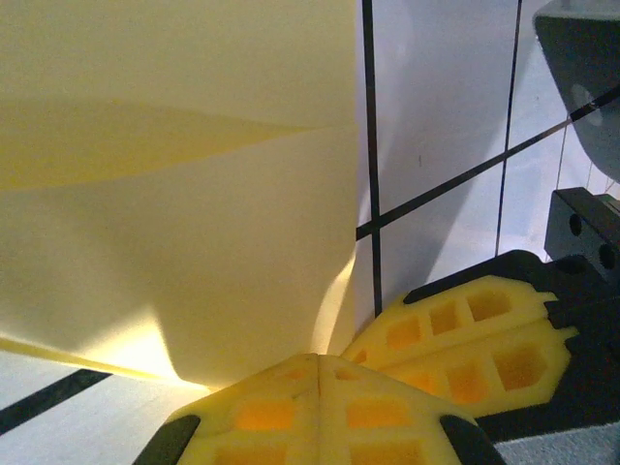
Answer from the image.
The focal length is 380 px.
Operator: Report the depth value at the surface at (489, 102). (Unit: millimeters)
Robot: 150 mm
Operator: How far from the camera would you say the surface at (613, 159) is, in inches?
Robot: 3 in
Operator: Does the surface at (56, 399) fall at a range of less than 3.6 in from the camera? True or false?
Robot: true
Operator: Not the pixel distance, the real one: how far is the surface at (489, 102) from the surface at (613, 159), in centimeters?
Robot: 8 cm
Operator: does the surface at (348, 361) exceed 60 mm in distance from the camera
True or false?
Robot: true
